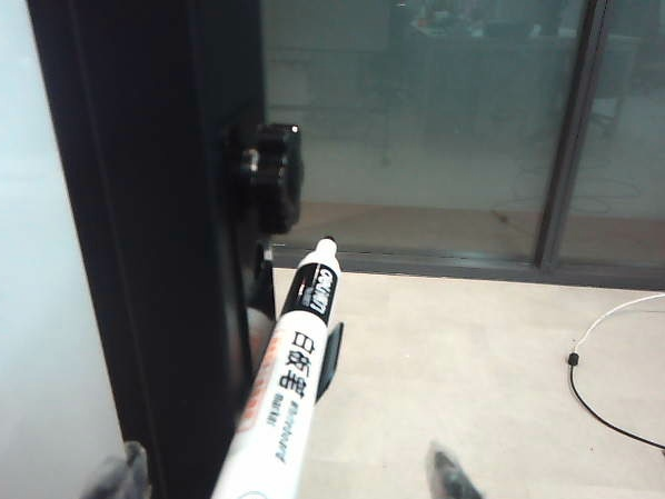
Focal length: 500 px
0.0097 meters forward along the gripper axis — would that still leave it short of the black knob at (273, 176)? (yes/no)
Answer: yes
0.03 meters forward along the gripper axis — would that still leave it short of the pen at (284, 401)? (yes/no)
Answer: no
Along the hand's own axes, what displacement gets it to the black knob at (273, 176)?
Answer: left by 0.003 meters, up by 0.048 meters, forward by 0.023 meters
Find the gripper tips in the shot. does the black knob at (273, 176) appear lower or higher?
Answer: higher
